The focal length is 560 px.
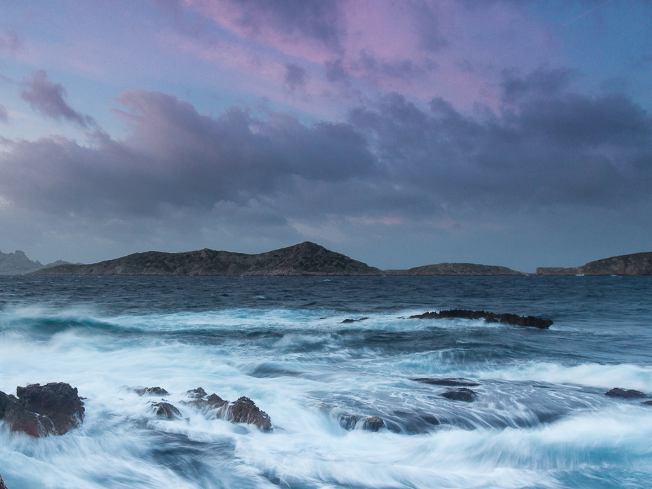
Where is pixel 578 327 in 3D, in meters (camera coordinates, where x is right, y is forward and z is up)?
(12.82, 32.57, -4.55)

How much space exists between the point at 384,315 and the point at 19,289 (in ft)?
161

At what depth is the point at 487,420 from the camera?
12866 mm

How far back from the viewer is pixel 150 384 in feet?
49.0

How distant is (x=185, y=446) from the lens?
33.3 ft

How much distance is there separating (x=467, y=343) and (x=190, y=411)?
15113 mm

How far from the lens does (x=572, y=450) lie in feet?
38.3

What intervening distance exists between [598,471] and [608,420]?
119 inches

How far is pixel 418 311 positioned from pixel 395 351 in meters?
18.0

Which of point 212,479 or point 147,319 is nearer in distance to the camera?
point 212,479

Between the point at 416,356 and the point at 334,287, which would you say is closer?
the point at 416,356

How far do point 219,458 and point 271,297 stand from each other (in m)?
46.0

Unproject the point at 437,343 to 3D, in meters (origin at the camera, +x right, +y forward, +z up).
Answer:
(4.33, 24.44, -4.24)

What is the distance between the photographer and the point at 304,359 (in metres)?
20.6

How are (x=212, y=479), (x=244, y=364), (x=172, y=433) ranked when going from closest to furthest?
(x=212, y=479) < (x=172, y=433) < (x=244, y=364)

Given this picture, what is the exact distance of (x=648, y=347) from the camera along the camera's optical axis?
83.5ft

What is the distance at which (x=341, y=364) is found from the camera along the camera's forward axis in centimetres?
1969

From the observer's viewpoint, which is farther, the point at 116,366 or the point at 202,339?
the point at 202,339

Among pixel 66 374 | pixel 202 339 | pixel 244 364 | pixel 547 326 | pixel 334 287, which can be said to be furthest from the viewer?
pixel 334 287

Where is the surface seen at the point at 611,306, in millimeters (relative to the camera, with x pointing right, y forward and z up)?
(21037, 47911, -5050)

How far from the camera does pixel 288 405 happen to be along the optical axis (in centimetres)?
1318

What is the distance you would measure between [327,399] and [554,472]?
510 centimetres

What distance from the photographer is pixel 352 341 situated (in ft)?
82.8
